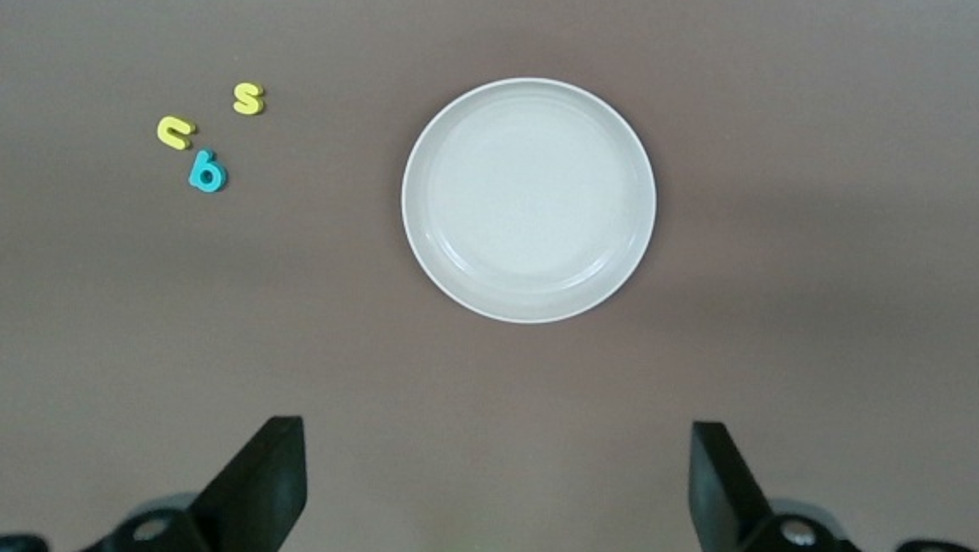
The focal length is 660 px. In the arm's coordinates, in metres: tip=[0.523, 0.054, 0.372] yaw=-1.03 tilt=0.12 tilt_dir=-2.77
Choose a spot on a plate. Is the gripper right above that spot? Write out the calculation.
Plate: at (530, 189)
Going straight down, the gripper lands at: (538, 164)
Offset right in the picture ≈ -0.007 m
Offset up in the picture ≈ -0.021 m
Picture right, in the arm's axes = (cos(yaw), sin(yaw)) = (cos(-1.03), sin(-1.03)) = (0.515, -0.857)
Picture up, in the arm's axes = (-sin(yaw), cos(yaw)) = (0.857, 0.515)
Move = offset right * picture right + offset up * picture up = -0.007 * (0.515, -0.857) + (-0.021) * (0.857, 0.515) = (-0.022, -0.005) m
Goal = tip + move = (0.523, 0.054) + (-0.022, -0.005) = (0.501, 0.049) m
Length of the move = sqrt((-0.022)^2 + (-0.005)^2) = 0.023 m
Lined up (within 0.02 m)? 0.023 >= 0.02, so no
